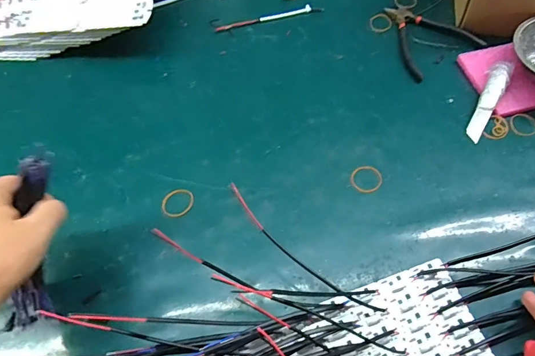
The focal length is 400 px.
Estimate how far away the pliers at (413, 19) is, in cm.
54.9
